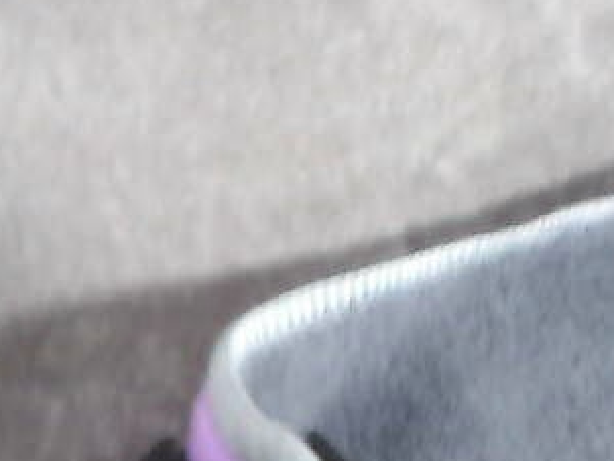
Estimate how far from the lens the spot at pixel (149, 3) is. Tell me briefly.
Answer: Somewhere near 6.5 inches.
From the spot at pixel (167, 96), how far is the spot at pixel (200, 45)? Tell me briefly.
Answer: Somewhere around 0.5 inches.
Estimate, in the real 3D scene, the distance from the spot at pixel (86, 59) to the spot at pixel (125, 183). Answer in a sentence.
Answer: My estimate is 0.9 inches.
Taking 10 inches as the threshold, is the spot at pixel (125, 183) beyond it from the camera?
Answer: nope
